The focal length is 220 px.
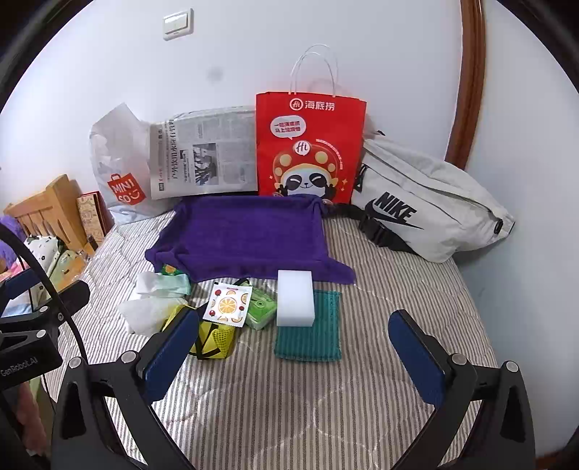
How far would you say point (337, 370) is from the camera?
10.56 inches

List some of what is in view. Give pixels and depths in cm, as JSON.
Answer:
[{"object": "white foam sponge block", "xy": [295, 298], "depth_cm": 30.1}, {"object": "green plastic case", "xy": [261, 309], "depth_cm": 30.6}, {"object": "grey-striped quilted bed", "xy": [398, 289], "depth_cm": 37.2}, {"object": "fruit-printed flat packet", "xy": [228, 304], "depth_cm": 30.3}, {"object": "purple fleece towel", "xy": [246, 239], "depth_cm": 45.4}]

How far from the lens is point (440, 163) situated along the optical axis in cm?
36.7

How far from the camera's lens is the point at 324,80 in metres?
0.427

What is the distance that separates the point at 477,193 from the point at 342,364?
1.273 ft

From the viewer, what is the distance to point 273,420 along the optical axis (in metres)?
0.216

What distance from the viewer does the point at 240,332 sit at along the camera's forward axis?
311 millimetres

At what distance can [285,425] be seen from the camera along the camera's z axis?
211 mm

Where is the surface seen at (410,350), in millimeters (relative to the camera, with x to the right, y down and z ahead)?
(51, 45, 80)

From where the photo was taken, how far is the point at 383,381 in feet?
0.825

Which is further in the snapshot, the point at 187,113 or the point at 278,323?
the point at 187,113

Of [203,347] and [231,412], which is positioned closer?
[231,412]

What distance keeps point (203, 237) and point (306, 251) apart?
8.78 inches

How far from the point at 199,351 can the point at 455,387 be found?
29.7 cm

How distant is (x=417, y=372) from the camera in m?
0.071

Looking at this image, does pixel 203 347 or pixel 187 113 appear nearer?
pixel 203 347

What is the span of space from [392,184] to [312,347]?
0.362 metres

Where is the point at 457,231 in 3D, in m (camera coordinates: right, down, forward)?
(0.315, -0.029, 0.345)
